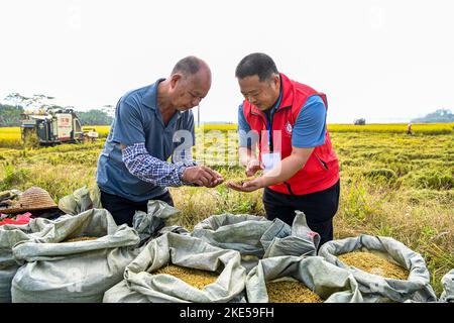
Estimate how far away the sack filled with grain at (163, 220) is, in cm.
220.1
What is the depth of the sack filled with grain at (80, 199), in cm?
255.5
